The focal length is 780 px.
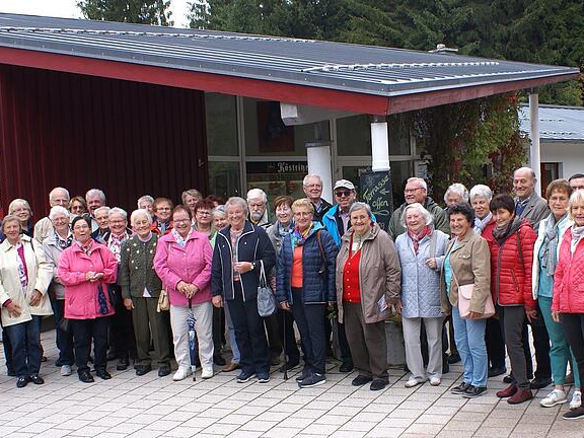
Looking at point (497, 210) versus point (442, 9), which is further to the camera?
point (442, 9)

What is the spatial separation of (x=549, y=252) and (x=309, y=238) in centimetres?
216

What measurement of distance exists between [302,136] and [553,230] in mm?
8290

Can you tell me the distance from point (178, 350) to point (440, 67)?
533 cm

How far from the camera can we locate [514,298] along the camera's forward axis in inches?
245

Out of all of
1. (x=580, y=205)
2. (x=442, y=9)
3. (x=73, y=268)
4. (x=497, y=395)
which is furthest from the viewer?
(x=442, y=9)

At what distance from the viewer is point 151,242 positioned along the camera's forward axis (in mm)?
7875

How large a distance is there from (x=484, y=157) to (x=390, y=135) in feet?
6.31

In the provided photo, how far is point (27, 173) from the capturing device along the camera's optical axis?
9.88 m

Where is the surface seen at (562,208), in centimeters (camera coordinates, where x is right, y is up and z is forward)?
(207, 8, 599)

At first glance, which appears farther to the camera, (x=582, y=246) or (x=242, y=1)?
(x=242, y=1)

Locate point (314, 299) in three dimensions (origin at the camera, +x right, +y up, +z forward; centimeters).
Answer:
(21, -73, 710)

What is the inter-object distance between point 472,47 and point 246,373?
105 ft

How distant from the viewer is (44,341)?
9727mm

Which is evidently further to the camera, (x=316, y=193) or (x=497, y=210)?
(x=316, y=193)

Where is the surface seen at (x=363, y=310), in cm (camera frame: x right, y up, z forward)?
(63, -81, 688)

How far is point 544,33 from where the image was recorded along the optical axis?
39.6 meters

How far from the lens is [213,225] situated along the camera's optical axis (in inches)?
321

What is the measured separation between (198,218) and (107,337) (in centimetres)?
181

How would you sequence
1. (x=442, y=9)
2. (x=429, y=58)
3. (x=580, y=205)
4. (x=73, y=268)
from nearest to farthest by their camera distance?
(x=580, y=205)
(x=73, y=268)
(x=429, y=58)
(x=442, y=9)

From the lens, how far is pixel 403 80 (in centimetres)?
748

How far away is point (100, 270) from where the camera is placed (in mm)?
7701

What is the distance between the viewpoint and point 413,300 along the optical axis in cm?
690
